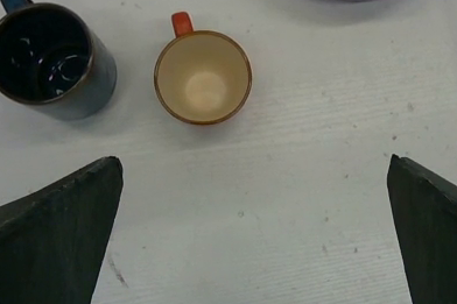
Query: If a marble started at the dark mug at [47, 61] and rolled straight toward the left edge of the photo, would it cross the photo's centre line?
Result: No
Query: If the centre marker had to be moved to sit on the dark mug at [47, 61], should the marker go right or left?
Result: Left
